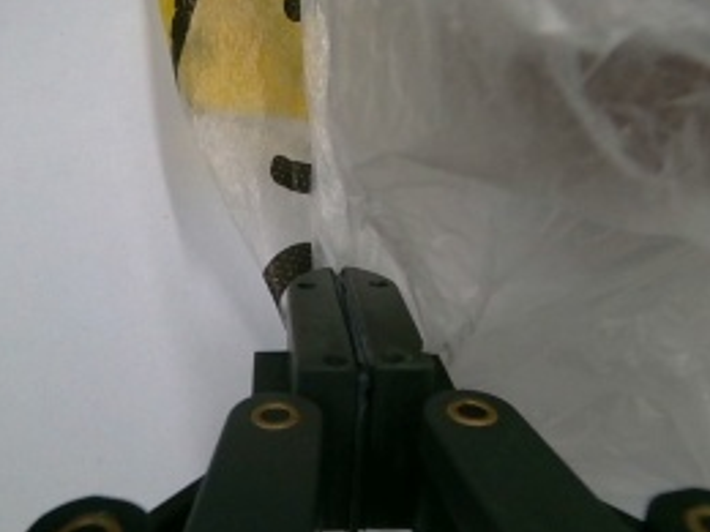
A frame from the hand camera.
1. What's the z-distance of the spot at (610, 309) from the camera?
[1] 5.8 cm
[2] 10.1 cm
2
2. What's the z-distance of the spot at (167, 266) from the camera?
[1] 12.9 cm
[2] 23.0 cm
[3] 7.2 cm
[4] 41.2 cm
1
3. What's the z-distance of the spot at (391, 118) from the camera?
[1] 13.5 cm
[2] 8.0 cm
1
